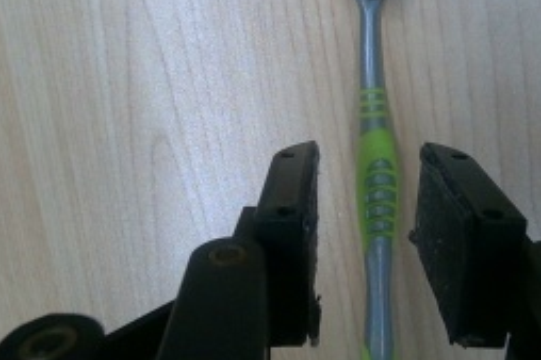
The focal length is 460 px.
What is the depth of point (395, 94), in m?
0.147
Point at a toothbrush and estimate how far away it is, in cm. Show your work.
Position in the image: (375, 194)
Edges: (356, 161), (397, 161)
Apparent span = 397 - 356 = 41 px
Actual span ≈ 1.2 cm
Depth = focal length × actual span / apparent span = 460 × 1.2 / 41 = 13.5 cm
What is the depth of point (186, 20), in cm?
14.7
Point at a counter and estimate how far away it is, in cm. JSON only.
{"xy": [86, 67], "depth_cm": 15.0}
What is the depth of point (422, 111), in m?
0.147
